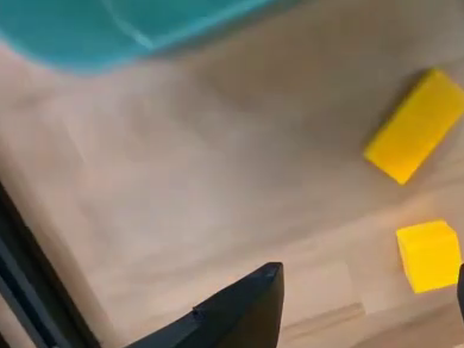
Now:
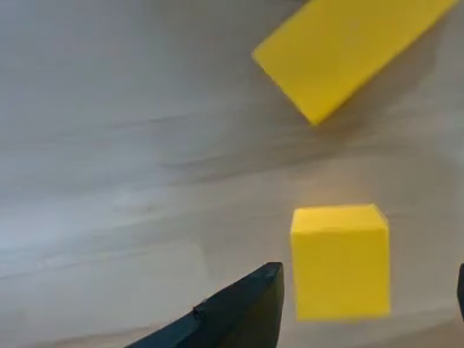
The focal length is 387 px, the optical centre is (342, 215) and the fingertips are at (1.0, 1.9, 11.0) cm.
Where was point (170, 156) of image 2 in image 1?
[321, 215]
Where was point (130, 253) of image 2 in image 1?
[303, 274]
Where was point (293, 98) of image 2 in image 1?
[389, 172]
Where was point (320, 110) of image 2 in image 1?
[405, 176]
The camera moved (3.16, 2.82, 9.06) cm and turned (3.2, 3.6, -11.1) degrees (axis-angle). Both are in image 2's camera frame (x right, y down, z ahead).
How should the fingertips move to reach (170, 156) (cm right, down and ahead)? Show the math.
Same point in image 1: (321, 215)
Lens distortion: small
Without the rotation = (321, 215) rotated by (-3.2, -3.6, 11.1) degrees = (295, 230)
Shift in x = 295 − 170 = 125 px
Pixels from centre = 295 − 342 = -47 px
Depth = (focal length × move right − pixels from centre × move ahead) / shift = (387 × 3.16 − (-47) × 9.06) / 125 = (1222.92 − (-425.82)) / 125 = 1648.74 / 125 = 13.2 cm
Right of the camera = (x − centre x) × depth / focal length = (170 − 342) × 13.2 / 387 = -5.9 cm
Down from the camera = (y − centre y) × depth / focal length = (156 − 215) × 13.2 / 387 = -2.0 cm
From the fingertips = (right, down, depth) − fingertips = (-5.9, -2.0, 13.2) − (1.0, 1.9, 11.0) = (-6.9, -3.9, 2.2) cm
Between the fingers? no
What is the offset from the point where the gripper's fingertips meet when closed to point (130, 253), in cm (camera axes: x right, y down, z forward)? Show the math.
Same point in image 1: (303, 274)
Lens distortion: small
Without the rotation = (303, 274) rotated by (-3.2, -3.6, 11.1) degrees = (265, 286)
Shift in x = 265 − 130 = 135 px
Pixels from centre = 265 − 342 = -77 px
Depth = (focal length × move right − pixels from centre × move ahead) / shift = (387 × 3.16 − (-77) × 9.06) / 135 = (1222.92 − (-697.62)) / 135 = 1920.54 / 135 = 14.2 cm
Right of the camera = (x − centre x) × depth / focal length = (130 − 342) × 14.2 / 387 = -7.8 cm
Down from the camera = (y − centre y) × depth / focal length = (253 − 215) × 14.2 / 387 = 1.4 cm
From the fingertips = (right, down, depth) − fingertips = (-7.8, 1.4, 14.2) − (1.0, 1.9, 11.0) = (-8.8, -0.5, 3.2) cm
Between the fingers? no
